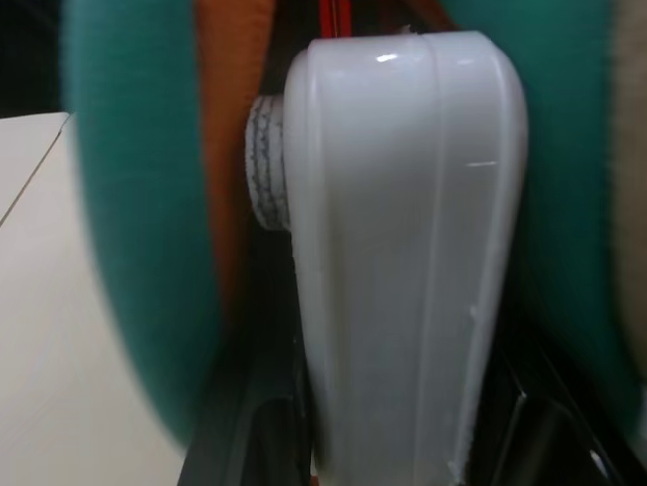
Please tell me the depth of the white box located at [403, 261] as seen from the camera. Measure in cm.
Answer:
5.5 cm
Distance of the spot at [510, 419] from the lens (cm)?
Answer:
5.8 cm
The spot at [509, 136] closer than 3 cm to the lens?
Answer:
No
